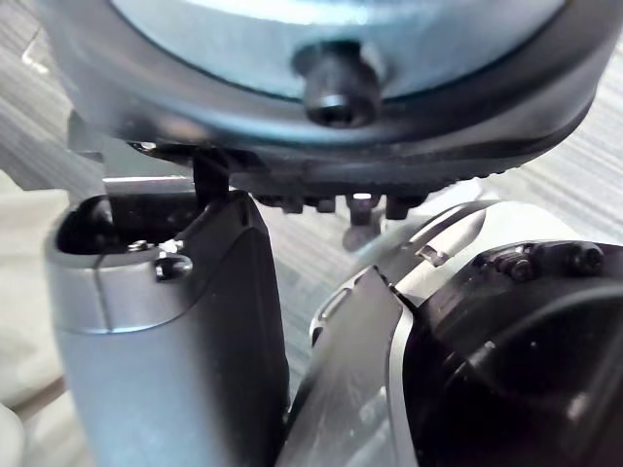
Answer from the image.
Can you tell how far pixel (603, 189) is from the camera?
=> Approximately 0.503 meters.
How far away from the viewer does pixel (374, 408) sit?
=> Roughly 0.074 meters from the viewpoint.
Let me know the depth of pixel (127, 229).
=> Somewhere near 0.057 meters.
